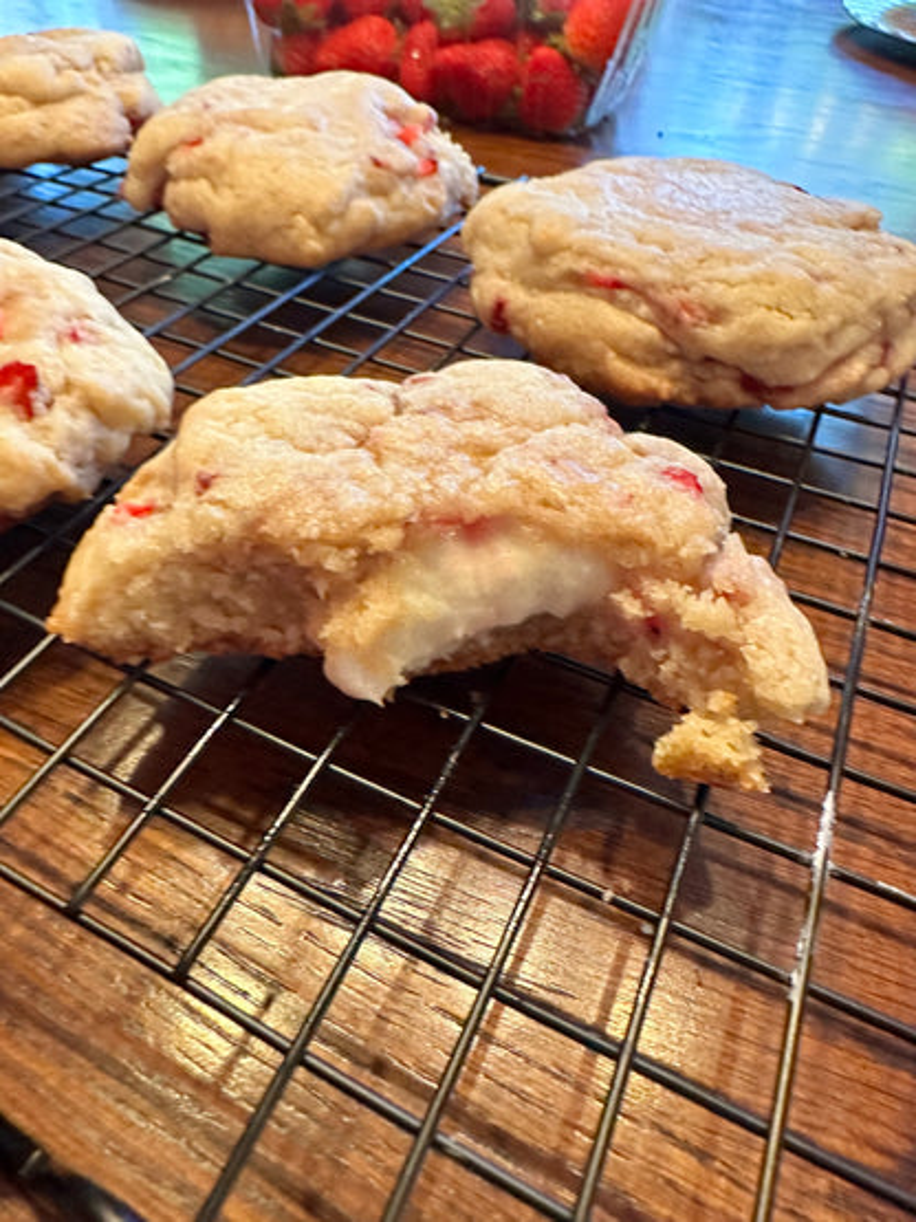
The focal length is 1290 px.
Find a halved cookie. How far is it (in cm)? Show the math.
Pixel: (445, 553)
Opposite edges: (108, 507), (809, 626)
Span in pixels = sqrt((809 - 108)^2 + (626 - 507)^2) = 711 px
Actual span: about 8.0 cm
Depth = focal length * actual span / span in pixels = 1290 * 8.0 / 711 = 14.5 cm
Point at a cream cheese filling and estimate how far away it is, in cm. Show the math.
Pixel: (454, 602)
Opposite edges: (324, 652), (595, 549)
Span in pixels = sqrt((595 - 324)^2 + (652 - 549)^2) = 290 px
Actual span: about 3.2 cm
Depth = focal length * actual span / span in pixels = 1290 * 3.2 / 290 = 14.2 cm
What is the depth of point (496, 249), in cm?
20.0
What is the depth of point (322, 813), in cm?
14.7
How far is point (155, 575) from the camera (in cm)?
14.5
